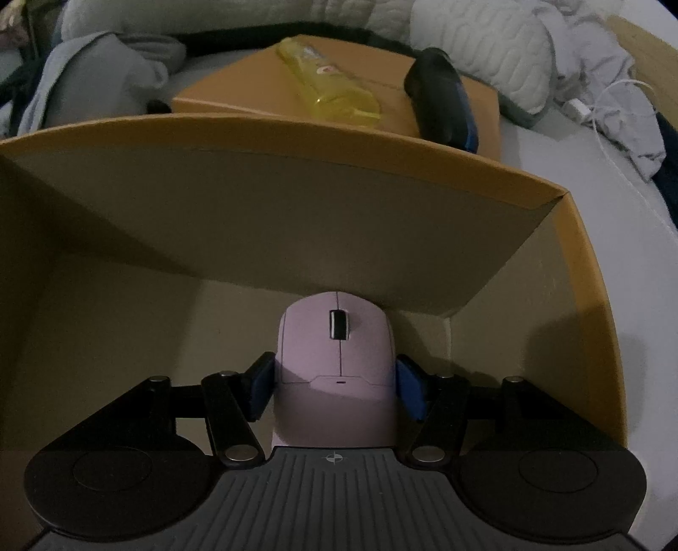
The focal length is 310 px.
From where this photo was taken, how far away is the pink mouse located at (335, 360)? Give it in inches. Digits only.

4.5

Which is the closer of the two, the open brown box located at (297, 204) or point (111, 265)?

open brown box located at (297, 204)

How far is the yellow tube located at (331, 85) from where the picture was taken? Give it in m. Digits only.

0.176

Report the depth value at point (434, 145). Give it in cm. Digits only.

8.5

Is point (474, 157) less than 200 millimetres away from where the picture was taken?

yes

